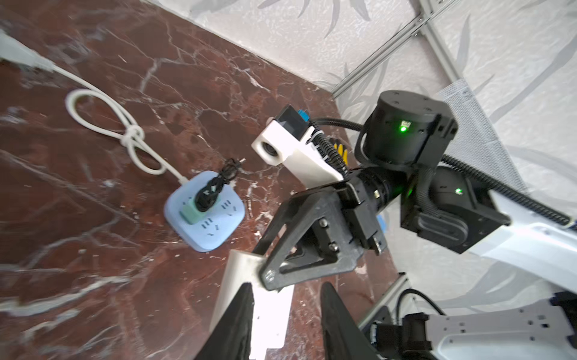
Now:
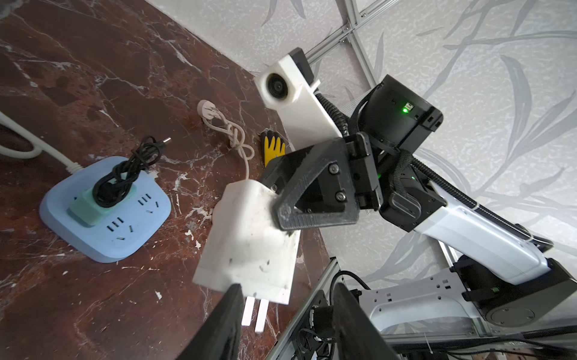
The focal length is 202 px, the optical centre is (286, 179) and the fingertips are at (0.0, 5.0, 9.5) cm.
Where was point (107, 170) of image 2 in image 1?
[203, 184]
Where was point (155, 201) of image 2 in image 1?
[233, 206]
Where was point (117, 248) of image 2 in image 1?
[208, 242]
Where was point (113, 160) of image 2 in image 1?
[206, 174]
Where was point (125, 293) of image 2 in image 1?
[212, 277]
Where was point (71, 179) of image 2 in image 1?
[181, 189]
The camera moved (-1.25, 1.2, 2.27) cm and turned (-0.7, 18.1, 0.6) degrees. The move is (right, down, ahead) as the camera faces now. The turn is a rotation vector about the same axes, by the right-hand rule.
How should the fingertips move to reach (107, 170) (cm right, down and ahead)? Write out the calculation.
Match in image 1: (203, 184)
Lens distortion: small, but non-square pixels can throw off triangulation
Depth ≈ 23.6 cm
Right of the camera ≈ -20.9 cm
Down from the camera ≈ -0.9 cm
From the fingertips = (right, down, depth) - fingertips = (-20.9, -0.9, 23.6) - (0.0, 5.0, 9.5) = (-20.9, -5.9, 14.1) cm
If I closed now, would that point be between the fingertips? no
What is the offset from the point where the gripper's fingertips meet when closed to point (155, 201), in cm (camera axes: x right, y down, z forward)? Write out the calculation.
Match in image 1: (233, 206)
Lens distortion: small
With the camera's turn undone = (233, 206) rotated by (0.7, -18.1, -0.6) degrees = (156, 208)
Disparity in y = 208 - 201 = 7 px, too small to triangulate
Depth ≈ 26.9 cm
Right of the camera = (x - centre x) · depth / focal length = (155 - 286) · 26.9 / 202 = -17.4 cm
Down from the camera = (y - centre y) · depth / focal length = (201 - 179) · 26.9 / 202 = 2.9 cm
From the fingertips = (right, down, depth) - fingertips = (-17.4, 2.9, 26.9) - (0.0, 5.0, 9.5) = (-17.4, -2.1, 17.4) cm
If I closed now, would that point be between the fingertips? no
